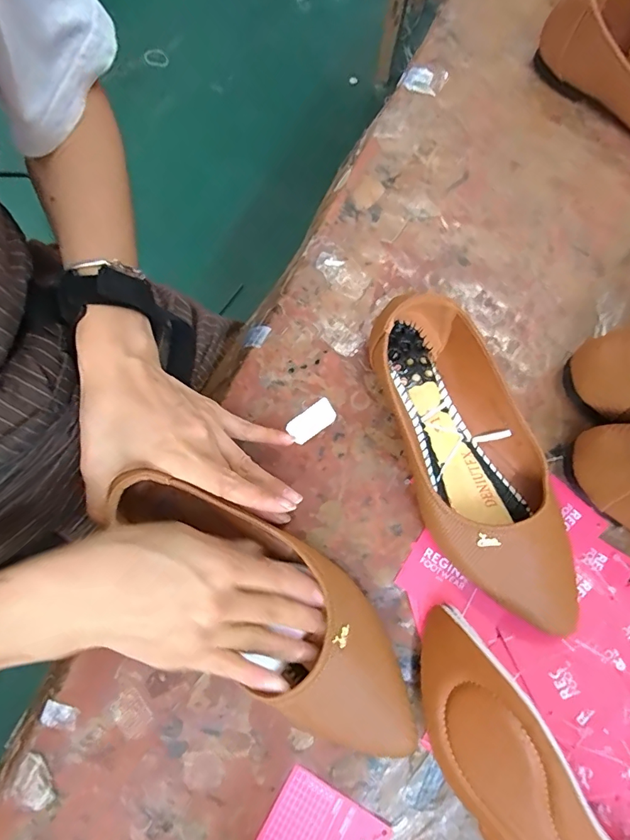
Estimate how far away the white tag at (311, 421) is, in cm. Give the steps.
Edge pixels: (291, 436), (332, 406)
Real span parallel to the image plane ≈ 4.0 cm
Apparent span = √((332 − 291)² + (436 − 406)²) = 51 px
Focal length ≈ 450 px
Depth = focal length × real span / apparent span = 450 × 4.0 / 51 = 35.3 cm
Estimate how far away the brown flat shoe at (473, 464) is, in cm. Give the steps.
Edge pixels: (429, 293), (541, 631)
Real span parallel to the image plane ≈ 25.4 cm
Apparent span = √((541 − 429)² + (631 − 293)²) = 356 px
Depth = focal length × real span / apparent span = 450 × 25.4 / 356 = 32.1 cm
